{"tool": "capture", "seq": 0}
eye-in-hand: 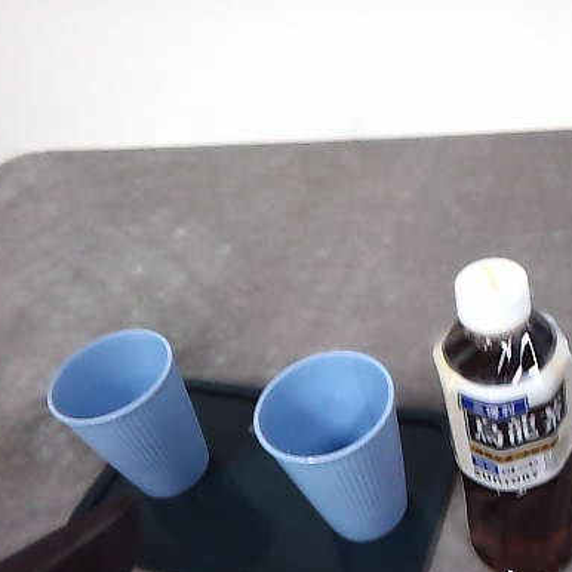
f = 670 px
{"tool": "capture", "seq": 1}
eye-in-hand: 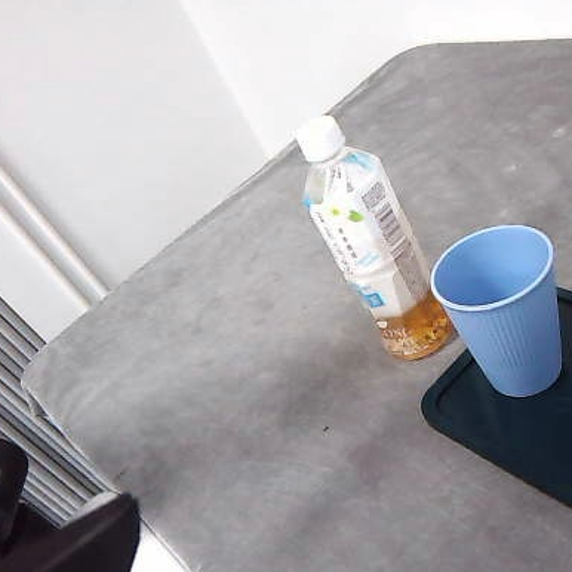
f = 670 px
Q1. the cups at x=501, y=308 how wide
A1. 0.075 m

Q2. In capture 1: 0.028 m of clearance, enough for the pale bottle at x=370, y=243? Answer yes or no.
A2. no

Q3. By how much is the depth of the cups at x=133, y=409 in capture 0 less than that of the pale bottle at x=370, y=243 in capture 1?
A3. 0.081 m

